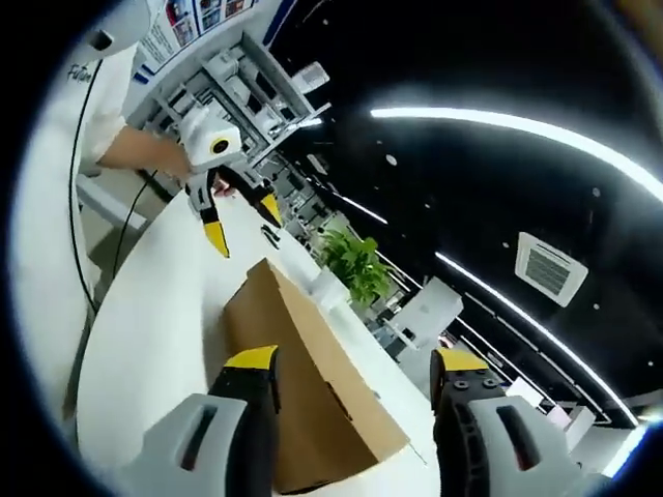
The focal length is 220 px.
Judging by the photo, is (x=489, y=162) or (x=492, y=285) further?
(x=492, y=285)

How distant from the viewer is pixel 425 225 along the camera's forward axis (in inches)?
162.07

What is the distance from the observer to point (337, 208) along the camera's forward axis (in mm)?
5374

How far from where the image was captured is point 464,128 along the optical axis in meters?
1.778

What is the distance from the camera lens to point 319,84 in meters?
1.876

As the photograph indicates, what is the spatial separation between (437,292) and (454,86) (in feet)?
15.593

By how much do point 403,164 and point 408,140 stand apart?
1.867ft

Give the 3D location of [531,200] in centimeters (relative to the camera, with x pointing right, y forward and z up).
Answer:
(189.1, 162.4, 54.2)

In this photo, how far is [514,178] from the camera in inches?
65.97

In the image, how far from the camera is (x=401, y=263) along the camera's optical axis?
529.0 centimetres

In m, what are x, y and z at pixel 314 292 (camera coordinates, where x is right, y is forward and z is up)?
(-0.141, 0.859, -0.161)

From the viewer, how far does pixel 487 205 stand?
2.313m

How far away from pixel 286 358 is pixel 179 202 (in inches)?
17.96

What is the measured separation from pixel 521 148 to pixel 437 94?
3.297ft

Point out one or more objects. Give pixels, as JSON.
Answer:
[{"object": "bare forearm", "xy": [145, 153]}]

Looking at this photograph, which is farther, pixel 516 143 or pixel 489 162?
pixel 489 162

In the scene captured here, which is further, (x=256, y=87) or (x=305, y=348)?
(x=256, y=87)

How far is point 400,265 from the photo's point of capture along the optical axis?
17.321 feet
